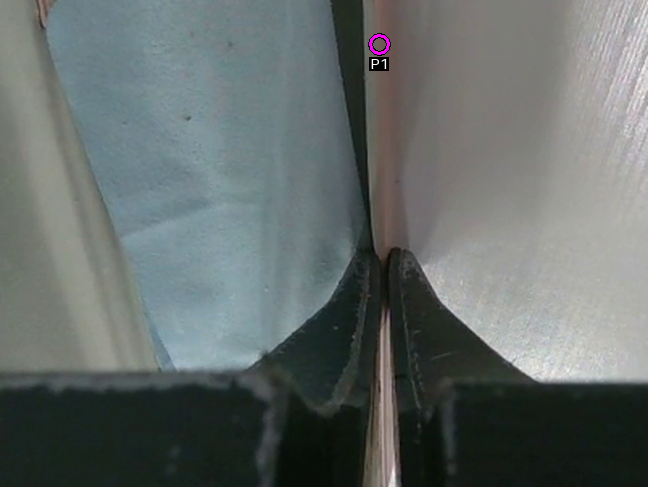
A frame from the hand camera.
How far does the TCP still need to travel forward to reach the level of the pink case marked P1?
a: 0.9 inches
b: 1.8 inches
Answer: a
